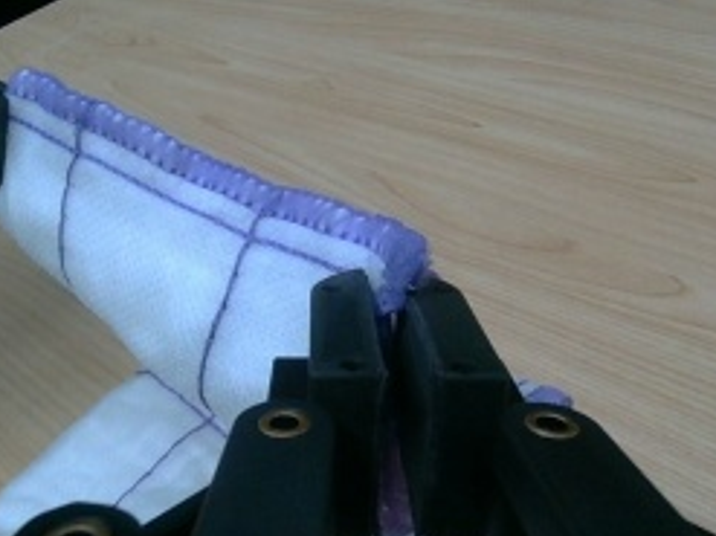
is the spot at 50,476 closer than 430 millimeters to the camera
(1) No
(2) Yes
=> 2
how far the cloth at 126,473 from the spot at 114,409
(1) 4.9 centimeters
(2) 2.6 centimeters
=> 2
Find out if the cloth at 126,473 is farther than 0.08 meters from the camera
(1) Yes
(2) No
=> 1
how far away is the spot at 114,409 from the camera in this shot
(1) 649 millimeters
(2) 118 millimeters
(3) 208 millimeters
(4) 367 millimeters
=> 3
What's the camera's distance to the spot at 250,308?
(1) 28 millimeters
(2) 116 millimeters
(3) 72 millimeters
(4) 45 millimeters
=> 2
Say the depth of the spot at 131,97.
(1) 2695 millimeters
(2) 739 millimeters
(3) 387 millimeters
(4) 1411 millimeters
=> 3
